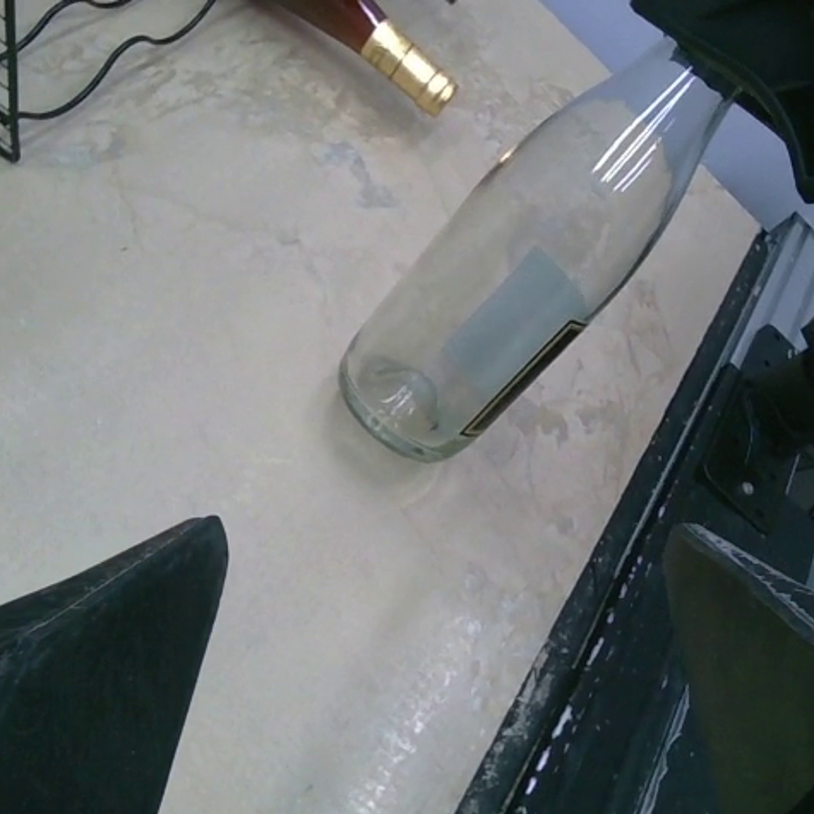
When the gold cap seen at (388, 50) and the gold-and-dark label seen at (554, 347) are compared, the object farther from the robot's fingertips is the gold cap.
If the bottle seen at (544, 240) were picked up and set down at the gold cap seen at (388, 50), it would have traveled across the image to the left.
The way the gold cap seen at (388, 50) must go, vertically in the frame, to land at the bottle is down.
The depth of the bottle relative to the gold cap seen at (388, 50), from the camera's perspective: closer.
